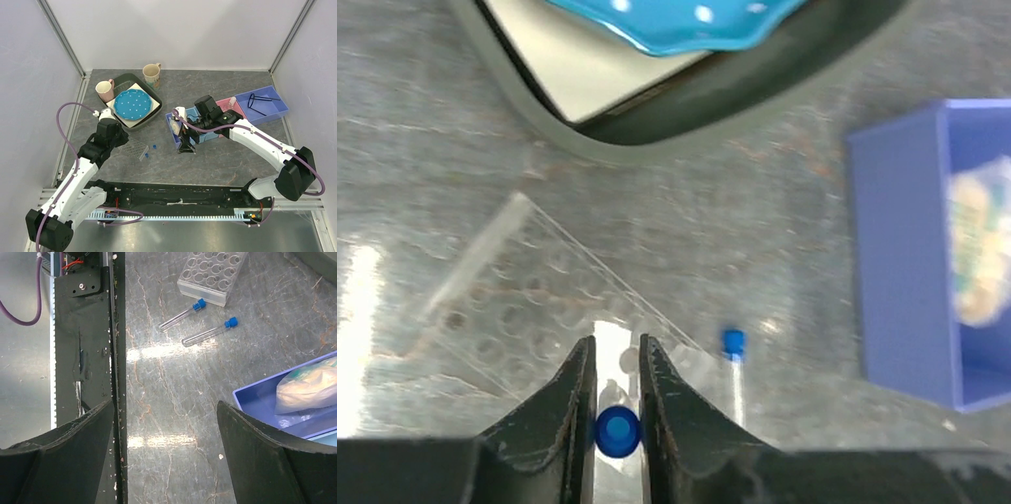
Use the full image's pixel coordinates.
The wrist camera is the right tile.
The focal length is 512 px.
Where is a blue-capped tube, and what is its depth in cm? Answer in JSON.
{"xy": [618, 433], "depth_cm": 13.0}
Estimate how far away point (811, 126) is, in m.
0.321
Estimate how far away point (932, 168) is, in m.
0.270
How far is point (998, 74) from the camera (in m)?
0.373
